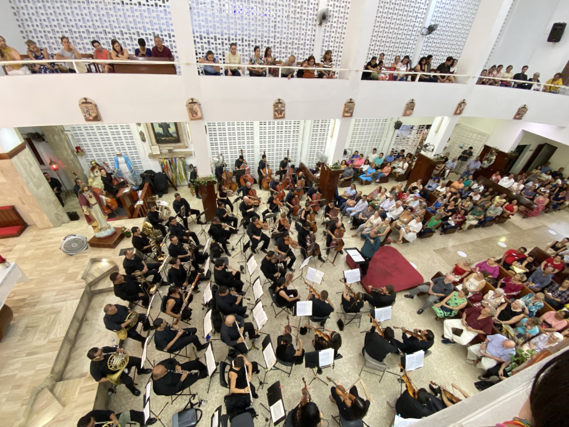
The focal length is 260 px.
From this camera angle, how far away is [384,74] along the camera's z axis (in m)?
10.3

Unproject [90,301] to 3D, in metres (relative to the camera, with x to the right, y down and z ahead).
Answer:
(-4.85, 2.20, 6.58)

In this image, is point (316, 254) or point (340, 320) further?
point (316, 254)

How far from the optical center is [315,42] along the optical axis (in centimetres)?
995

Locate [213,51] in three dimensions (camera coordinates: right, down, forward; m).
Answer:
(-2.46, -5.64, 9.18)

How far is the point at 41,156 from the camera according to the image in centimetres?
955

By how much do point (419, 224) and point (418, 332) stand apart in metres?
4.43

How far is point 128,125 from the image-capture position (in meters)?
10.1

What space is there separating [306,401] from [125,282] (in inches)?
169

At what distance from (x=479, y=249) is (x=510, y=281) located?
114 inches

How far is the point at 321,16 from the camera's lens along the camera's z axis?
30.6 ft

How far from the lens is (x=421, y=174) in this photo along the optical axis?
1221cm

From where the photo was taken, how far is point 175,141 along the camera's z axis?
10938 mm

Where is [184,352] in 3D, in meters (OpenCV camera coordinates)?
(-2.19, 3.03, 5.75)

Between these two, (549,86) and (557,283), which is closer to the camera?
(557,283)

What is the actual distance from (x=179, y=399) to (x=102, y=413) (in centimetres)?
147

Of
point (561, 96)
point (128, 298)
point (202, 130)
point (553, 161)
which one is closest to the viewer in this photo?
point (128, 298)

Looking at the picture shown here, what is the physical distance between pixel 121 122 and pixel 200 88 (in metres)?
2.34

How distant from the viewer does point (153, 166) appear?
1110 centimetres

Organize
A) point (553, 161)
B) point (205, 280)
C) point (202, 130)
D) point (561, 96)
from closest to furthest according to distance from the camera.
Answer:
point (205, 280) < point (202, 130) < point (561, 96) < point (553, 161)

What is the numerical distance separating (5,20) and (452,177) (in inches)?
724

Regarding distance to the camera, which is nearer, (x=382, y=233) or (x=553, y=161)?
(x=382, y=233)

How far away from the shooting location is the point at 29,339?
5.46 m
